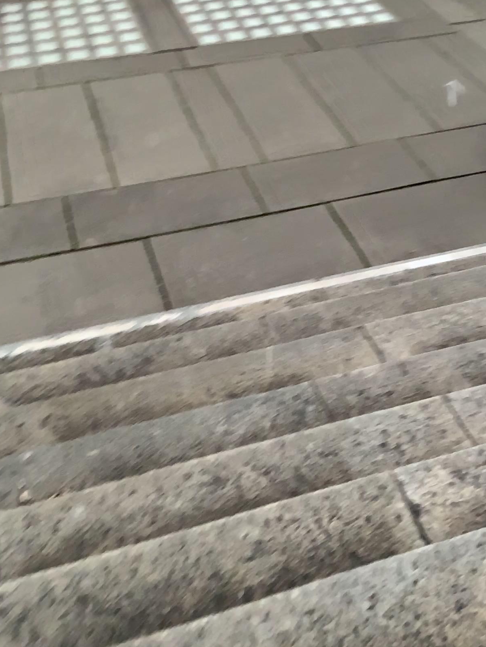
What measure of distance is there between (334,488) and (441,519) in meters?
0.33

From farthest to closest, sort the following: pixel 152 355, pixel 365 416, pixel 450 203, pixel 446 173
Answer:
1. pixel 446 173
2. pixel 450 203
3. pixel 152 355
4. pixel 365 416

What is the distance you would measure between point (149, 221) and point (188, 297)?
828 millimetres

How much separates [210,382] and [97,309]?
120cm

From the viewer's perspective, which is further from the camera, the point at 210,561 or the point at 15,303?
the point at 15,303

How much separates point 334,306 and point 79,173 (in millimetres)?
2386

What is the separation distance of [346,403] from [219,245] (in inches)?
74.1

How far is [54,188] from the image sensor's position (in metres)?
4.65

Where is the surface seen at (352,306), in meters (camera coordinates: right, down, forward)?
(0.59, -0.09, 3.45)

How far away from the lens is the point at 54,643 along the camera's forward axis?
1.75 m

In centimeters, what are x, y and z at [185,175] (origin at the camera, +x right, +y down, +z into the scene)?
(-43, -112, 483)

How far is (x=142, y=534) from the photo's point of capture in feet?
6.83

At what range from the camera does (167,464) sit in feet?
7.73

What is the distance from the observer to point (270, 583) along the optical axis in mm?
1882

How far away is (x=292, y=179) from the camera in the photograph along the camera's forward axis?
4826 mm

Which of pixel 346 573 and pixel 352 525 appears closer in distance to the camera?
pixel 346 573

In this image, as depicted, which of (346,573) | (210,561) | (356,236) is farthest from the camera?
(356,236)

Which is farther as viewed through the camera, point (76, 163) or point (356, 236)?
point (76, 163)

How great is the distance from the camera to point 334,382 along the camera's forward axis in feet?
9.13

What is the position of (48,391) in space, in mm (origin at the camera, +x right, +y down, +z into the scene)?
(-893, 313, 2996)

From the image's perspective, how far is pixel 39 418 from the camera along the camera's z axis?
2.79 meters

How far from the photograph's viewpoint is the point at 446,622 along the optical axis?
5.38 feet

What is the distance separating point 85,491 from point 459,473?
1.24 metres
